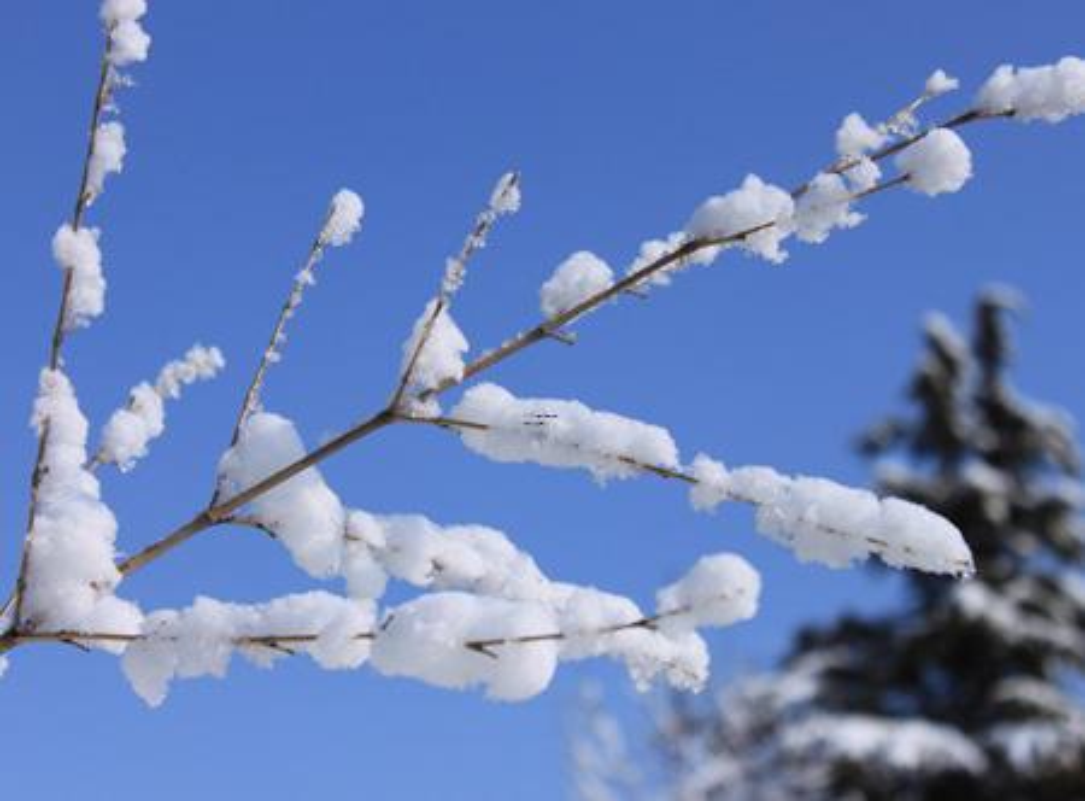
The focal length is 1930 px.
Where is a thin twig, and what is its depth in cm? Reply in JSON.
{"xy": [481, 365], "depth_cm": 39.8}
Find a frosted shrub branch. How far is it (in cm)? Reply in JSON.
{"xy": [302, 281], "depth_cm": 43.7}
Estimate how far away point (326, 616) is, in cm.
39.0
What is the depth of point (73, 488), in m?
0.423
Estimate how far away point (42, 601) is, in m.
0.398
